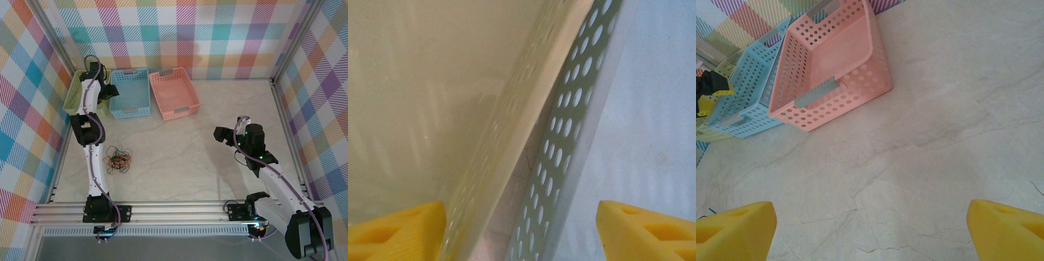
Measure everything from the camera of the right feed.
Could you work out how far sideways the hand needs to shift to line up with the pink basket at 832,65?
Left by 8 cm
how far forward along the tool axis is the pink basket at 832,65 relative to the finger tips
42 cm
